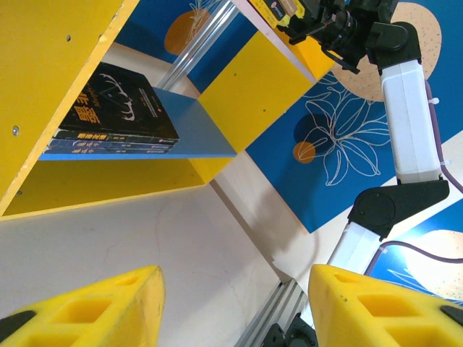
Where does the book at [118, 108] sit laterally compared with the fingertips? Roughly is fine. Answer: left: 17 centimetres
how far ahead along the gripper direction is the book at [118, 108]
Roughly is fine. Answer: 34 centimetres
